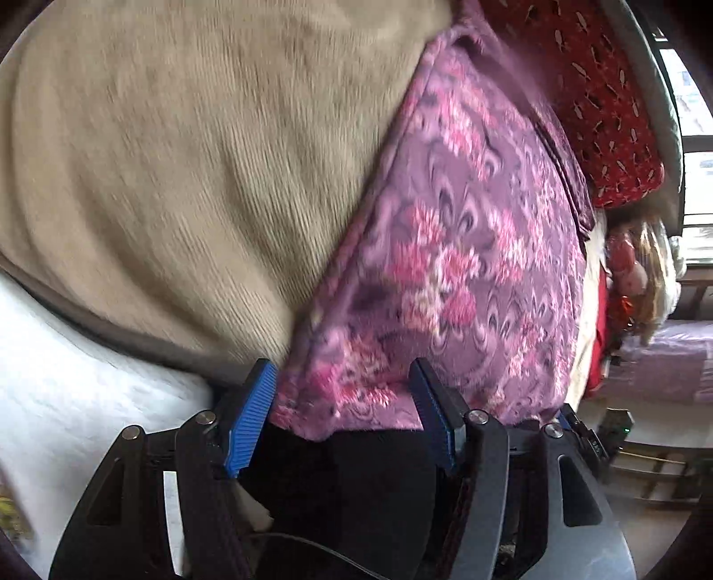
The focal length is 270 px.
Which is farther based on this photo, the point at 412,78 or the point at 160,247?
the point at 412,78

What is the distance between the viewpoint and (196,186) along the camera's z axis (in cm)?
10.6

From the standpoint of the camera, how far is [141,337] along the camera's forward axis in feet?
0.344

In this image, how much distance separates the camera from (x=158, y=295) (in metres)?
0.108

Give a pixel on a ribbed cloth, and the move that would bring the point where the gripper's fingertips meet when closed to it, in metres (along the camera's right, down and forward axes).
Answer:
[178, 170], offset (-0.077, -0.092, -0.031)

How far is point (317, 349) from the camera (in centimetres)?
12.8

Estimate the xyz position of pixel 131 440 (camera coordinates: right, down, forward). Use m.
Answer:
(-0.067, 0.046, 0.057)

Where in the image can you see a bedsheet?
[67,392]

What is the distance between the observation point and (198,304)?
0.375ft

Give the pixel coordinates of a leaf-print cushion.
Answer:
[601, 112]

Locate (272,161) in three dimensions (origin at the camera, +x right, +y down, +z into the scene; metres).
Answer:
(-0.036, -0.065, 0.121)

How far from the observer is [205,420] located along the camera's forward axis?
0.237 feet

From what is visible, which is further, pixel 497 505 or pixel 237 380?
pixel 237 380

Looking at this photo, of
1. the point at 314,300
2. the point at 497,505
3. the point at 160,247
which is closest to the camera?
the point at 497,505

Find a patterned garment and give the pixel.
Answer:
[446,250]

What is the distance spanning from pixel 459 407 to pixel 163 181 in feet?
0.504

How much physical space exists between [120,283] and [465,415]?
15.1 cm

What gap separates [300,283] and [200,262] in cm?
4.9

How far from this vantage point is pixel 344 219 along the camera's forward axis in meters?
0.136

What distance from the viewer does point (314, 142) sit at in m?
0.130

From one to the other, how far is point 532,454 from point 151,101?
0.216 meters
